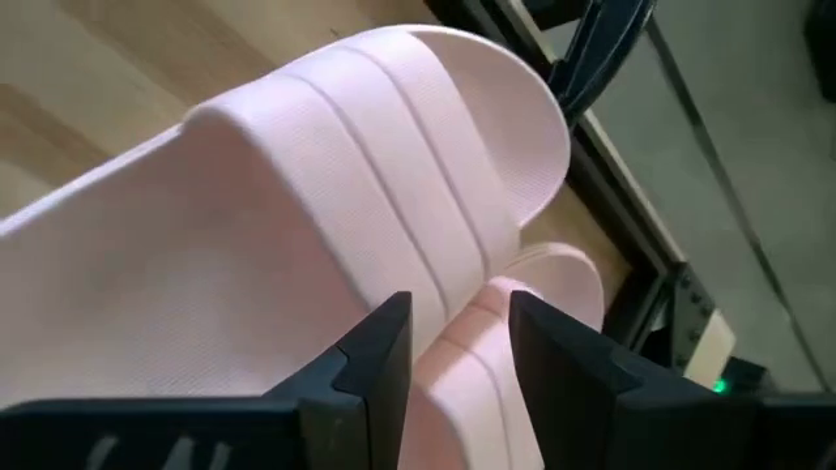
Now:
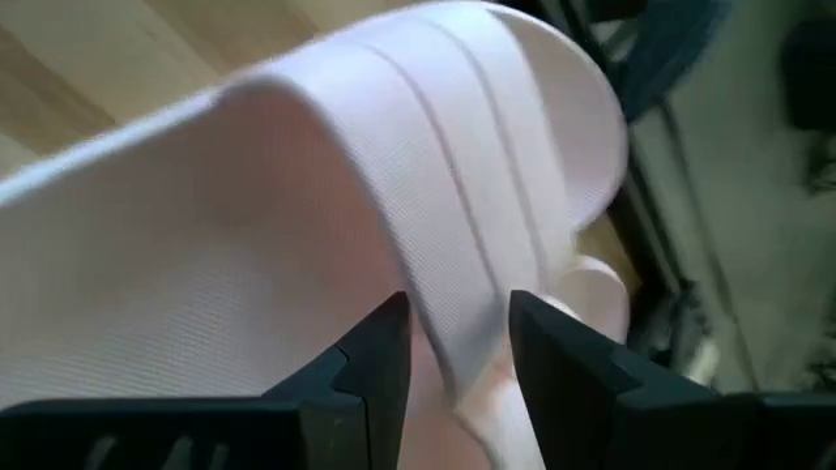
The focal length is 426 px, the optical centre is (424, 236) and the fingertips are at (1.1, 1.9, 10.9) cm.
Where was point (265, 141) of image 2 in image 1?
[227, 158]
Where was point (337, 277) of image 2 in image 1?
[305, 274]
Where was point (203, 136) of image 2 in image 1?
[175, 158]
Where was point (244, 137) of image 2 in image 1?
[209, 156]
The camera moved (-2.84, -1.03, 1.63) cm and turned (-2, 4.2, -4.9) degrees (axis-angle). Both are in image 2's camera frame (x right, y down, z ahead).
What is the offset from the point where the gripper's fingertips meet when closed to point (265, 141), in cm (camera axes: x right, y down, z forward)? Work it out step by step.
Same point in image 1: (227, 158)
Lens distortion: small
Corrected for the turn = (227, 158) rotated by (2, -4.2, 4.9) degrees = (194, 121)
Parallax in x = 194 − 265 = -71 px
Pixels from centre = 194 − 424 = -230 px
Depth = (focal length × move right − pixels from centre × move ahead) ÷ parallax = (426 × (-2.84) − (-230) × 1.63) ÷ (-71) = (-1209.84 − (-374.9)) ÷ (-71) = -834.94 ÷ (-71) = 11.8 cm
Right of the camera = (x − centre x) × depth ÷ focal length = (265 − 424) × 11.8 ÷ 426 = -4.4 cm
Down from the camera = (y − centre y) × depth ÷ focal length = (141 − 236) × 11.8 ÷ 426 = -2.6 cm
From the fingertips = (right, down, depth) − fingertips = (-4.4, -2.6, 11.8) − (1.1, 1.9, 10.9) = (-5.5, -4.5, 0.9) cm
Between the fingers? no
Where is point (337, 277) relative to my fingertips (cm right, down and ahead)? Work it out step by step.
Same point in image 1: (305, 274)
Lens distortion: small
Corrected for the turn = (305, 274) rotated by (2, -4.2, 4.9) degrees = (269, 248)
Parallax in x = 269 − 337 = -68 px
Pixels from centre = 269 − 424 = -155 px
Depth = (focal length × move right − pixels from centre × move ahead) ÷ parallax = (426 × (-2.84) − (-155) × 1.63) ÷ (-68) = (-1209.84 − (-252.65)) ÷ (-68) = -957.19 ÷ (-68) = 14.1 cm
Right of the camera = (x − centre x) × depth ÷ focal length = (337 − 424) × 14.1 ÷ 426 = -2.9 cm
Down from the camera = (y − centre y) × depth ÷ focal length = (277 − 236) × 14.1 ÷ 426 = 1.4 cm
From the fingertips = (right, down, depth) − fingertips = (-2.9, 1.4, 14.1) − (1.1, 1.9, 10.9) = (-4.0, -0.5, 3.2) cm
Between the fingers? no
